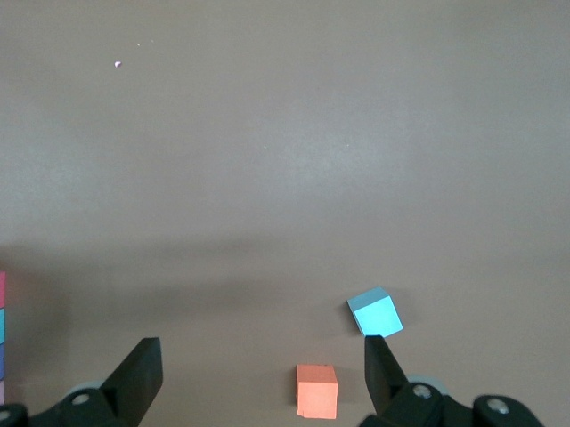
what's the forward distance to the cyan cube near (372,309) from the fingertips along the gripper's axis
Use inches. Answer: Looks like 14.1 in.
what's the forward distance to the orange block near (317,384) from the fingertips along the gripper's axis
Use inches. Answer: Looks like 13.9 in.
In the gripper's frame of reference, is the orange block near (317,384) up or down from the jaws' axis, and how much, in inches? Answer: Approximately 9.9 in down.
what's the side-to-side gap from the fingers to the cyan cube near (372,309)
Use inches. Answer: My estimate is 5.8 in to the right.
Which direction and how far sideways to align the fingertips with the orange block near (317,384), in inches? Answer: Close to 2.4 in to the right.
